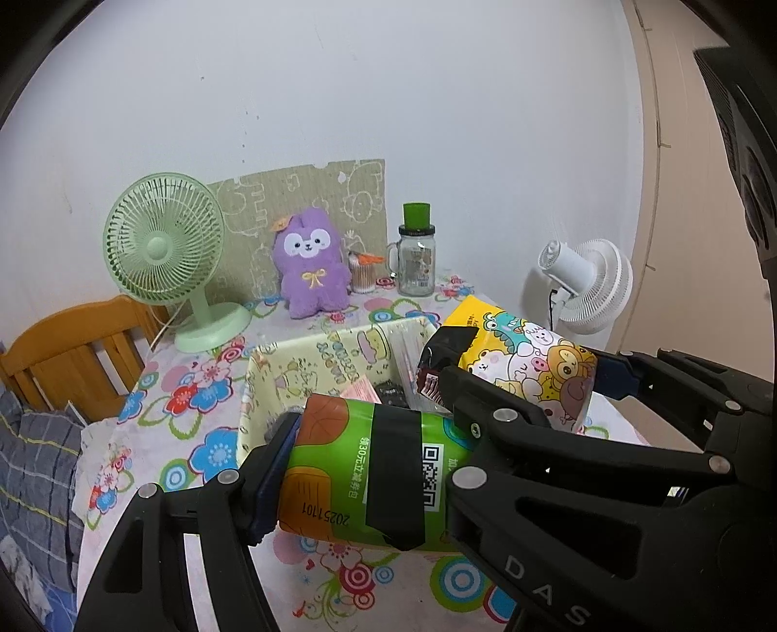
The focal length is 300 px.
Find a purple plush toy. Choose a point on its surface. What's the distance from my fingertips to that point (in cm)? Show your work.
Where the fingertips would meet: at (391, 417), depth ≈ 13.1 cm
Purple plush toy: at (306, 253), depth ≈ 52.7 cm
Forward = object depth - fingertip depth = 52.7 - 13.1 = 39.6 cm
Right of the fingertips ≈ -16.0 cm
Down from the fingertips ≈ -19.6 cm
Total distance = √(forward² + right² + down²) = √(39.6² + (-16.0)² + (-19.6)²) = 47.0 cm
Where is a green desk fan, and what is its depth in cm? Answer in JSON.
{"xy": [163, 237], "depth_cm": 31.7}
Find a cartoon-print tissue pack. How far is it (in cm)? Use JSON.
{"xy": [514, 354], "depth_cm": 11.1}
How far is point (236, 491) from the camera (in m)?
0.065
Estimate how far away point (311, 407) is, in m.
0.104
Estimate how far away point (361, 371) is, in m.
0.335
